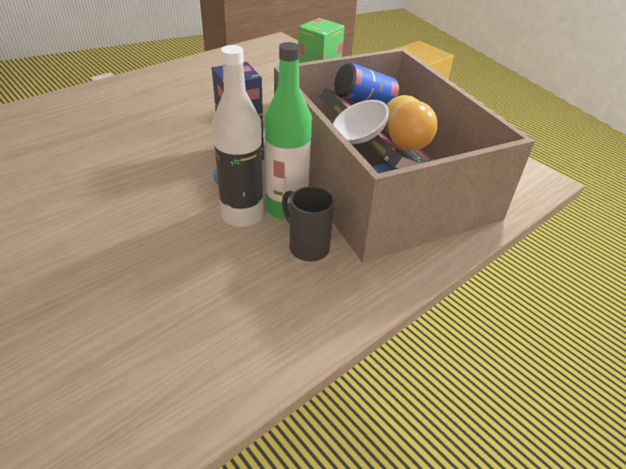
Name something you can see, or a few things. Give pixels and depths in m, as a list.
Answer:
- can [365, 84]: 0.962 m
- bottle [238, 146]: 0.778 m

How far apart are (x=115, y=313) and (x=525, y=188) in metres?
0.794

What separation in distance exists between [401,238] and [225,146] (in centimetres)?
32.0

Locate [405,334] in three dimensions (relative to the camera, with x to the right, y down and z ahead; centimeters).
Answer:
(34.2, 37.1, 185.9)

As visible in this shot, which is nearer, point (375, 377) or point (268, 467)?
point (268, 467)

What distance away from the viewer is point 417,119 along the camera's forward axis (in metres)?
0.826

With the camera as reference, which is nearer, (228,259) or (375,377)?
(228,259)

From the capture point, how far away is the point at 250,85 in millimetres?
925

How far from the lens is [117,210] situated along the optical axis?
2.969 feet

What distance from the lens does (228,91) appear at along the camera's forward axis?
2.435 feet

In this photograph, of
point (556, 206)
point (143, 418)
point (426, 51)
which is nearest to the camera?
point (143, 418)

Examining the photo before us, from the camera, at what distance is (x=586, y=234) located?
233.0 centimetres

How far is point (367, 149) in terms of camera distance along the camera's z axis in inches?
42.82

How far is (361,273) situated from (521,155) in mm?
330

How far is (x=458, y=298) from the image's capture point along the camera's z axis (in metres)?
2.005

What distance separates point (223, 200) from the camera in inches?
33.98

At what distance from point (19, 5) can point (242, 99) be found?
3343 mm

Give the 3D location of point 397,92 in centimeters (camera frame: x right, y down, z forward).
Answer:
(17.0, -28.5, 101.2)
